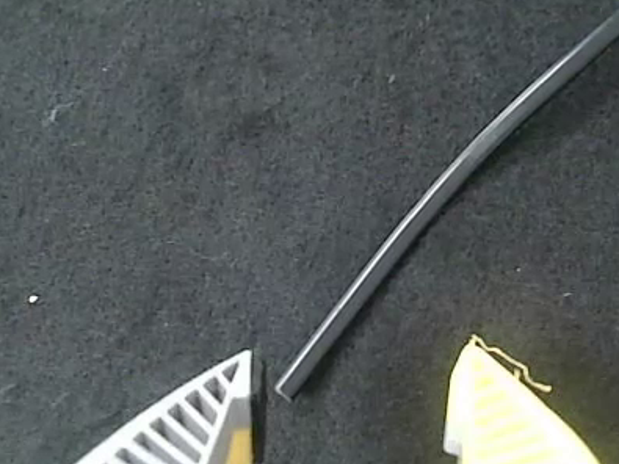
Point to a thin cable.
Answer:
(438, 201)

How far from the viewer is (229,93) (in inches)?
7.32

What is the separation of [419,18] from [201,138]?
2.45 inches

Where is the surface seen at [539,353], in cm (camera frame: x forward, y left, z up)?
(14.5, -4.7, -2.5)

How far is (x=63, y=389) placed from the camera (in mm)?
170

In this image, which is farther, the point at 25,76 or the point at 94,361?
the point at 25,76

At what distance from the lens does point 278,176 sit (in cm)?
17.4

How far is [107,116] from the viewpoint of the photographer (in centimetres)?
19.4

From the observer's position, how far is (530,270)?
151mm

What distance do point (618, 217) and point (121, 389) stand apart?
0.387 feet

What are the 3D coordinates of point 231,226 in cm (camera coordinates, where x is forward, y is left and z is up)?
(17.3, 1.9, 0.1)

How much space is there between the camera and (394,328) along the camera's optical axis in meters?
0.154

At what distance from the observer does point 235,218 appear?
17.4cm

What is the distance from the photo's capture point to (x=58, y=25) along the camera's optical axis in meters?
0.210

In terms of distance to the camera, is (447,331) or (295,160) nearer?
(447,331)

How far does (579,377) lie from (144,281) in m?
0.102

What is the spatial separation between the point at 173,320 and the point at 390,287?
0.174 feet
